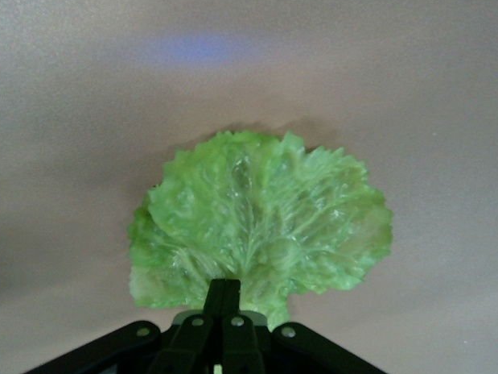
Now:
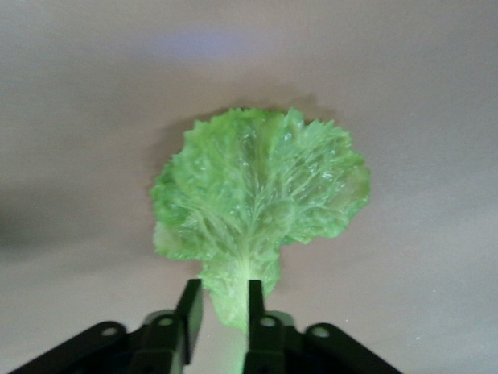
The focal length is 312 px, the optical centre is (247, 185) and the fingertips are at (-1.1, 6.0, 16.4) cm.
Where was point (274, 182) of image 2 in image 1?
[272, 217]
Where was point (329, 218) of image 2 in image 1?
[339, 265]
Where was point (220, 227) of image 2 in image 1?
[209, 267]
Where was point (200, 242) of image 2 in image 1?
[187, 283]
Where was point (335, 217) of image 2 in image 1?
[347, 265]
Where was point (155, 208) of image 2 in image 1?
[131, 250]
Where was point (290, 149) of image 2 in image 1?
[288, 181]
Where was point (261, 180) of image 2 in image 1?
[257, 213]
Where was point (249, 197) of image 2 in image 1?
[243, 232]
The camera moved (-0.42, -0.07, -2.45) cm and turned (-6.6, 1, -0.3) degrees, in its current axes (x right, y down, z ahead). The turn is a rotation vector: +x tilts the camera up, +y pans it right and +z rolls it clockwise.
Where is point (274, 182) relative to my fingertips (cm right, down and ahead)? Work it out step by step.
In image 1: (272, 217)
Lens distortion: small
Corrected for the turn = (272, 217) rotated by (6.6, -1, 0.3) degrees = (266, 181)
Disparity in x = 266 - 274 = -8 px, too small to triangulate
Depth by eye ≈ 14.8 cm
Right of the camera = (x - centre x) × depth / focal length = (274 - 247) × 14.8 / 312 = 1.3 cm
Down from the camera = (y - centre y) × depth / focal length = (182 - 185) × 14.8 / 312 = -0.1 cm
From the fingertips = (right, down, depth) - fingertips = (1.3, -0.1, 14.8) - (-1.1, 6.0, 16.4) = (2.4, -6.1, -1.6) cm
Between the fingers? no
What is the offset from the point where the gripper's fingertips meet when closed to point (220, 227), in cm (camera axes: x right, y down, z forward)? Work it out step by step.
In image 1: (209, 267)
Lens distortion: small
Corrected for the turn = (209, 267) rotated by (6.6, -1, 0.3) degrees = (204, 229)
Disparity in x = 204 - 220 = -16 px
Pixels from centre = 204 - 247 = -43 px
Depth = (focal length × move right - pixels from centre × move ahead) / disparity = (312 × (-0.42) - (-43) × (-2.45)) / (-16) = (-131.04 - 105.35) / (-16) = -236.39 / (-16) = 14.8 cm
Right of the camera = (x - centre x) × depth / focal length = (220 - 247) × 14.8 / 312 = -1.3 cm
Down from the camera = (y - centre y) × depth / focal length = (227 - 185) × 14.8 / 312 = 2.0 cm
From the fingertips = (right, down, depth) - fingertips = (-1.3, 2.0, 14.8) - (-1.1, 6.0, 16.4) = (-0.2, -4.0, -1.6) cm
Between the fingers? no
